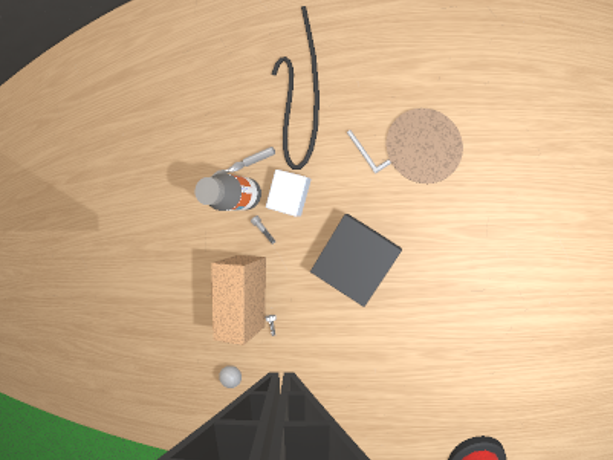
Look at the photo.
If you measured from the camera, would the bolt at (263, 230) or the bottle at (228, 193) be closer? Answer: The bottle is closer.
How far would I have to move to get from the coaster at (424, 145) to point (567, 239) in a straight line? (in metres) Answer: It comes to 0.220m.
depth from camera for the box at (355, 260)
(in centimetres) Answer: 40.9cm from the camera.
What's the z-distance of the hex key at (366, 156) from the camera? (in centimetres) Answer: Around 42.6cm.
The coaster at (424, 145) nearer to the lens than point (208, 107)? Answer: yes
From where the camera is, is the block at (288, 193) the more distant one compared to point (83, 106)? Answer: no
